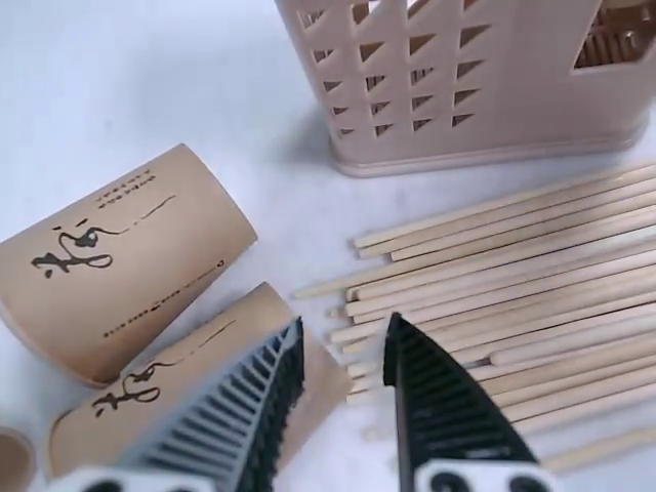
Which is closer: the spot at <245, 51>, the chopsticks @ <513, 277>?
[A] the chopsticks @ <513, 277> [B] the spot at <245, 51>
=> [A]
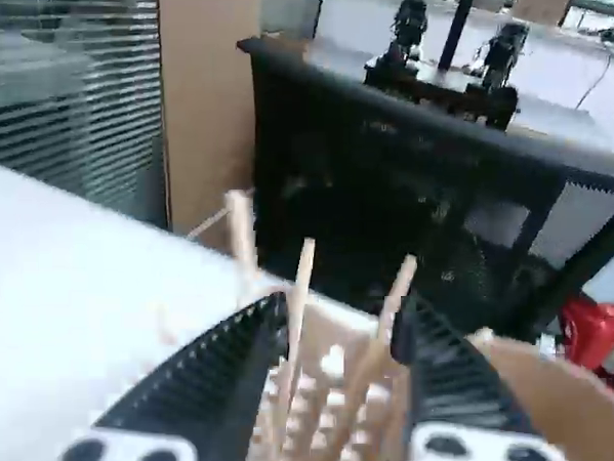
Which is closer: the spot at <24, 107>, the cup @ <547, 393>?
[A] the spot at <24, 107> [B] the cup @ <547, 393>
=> [B]
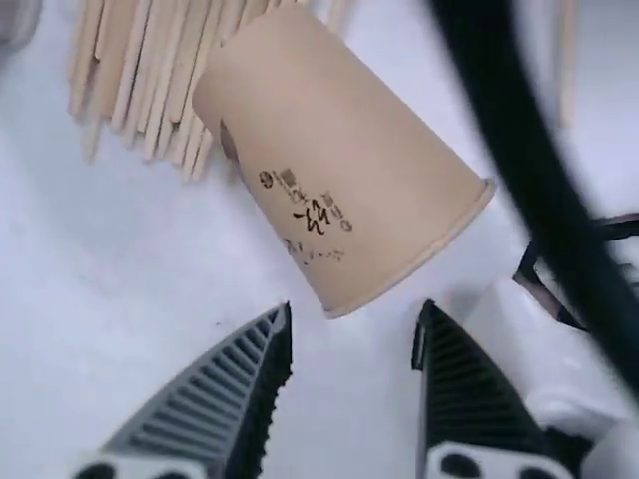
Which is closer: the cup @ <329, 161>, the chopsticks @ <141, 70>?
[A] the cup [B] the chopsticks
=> [A]
